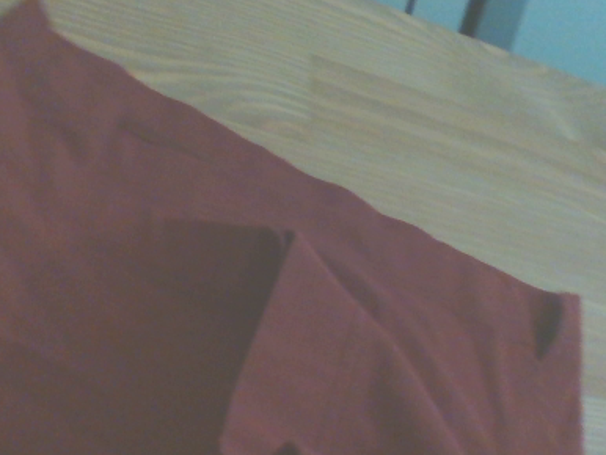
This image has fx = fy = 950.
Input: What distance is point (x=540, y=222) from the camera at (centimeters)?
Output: 39.6 centimeters
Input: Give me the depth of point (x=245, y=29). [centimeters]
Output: 36.7 centimeters
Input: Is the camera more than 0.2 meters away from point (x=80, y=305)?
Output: yes
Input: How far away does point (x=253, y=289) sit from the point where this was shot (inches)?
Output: 11.9 inches
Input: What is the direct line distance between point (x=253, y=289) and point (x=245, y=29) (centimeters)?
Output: 11.6 centimeters
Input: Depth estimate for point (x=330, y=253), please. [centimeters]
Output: 32.7 centimeters
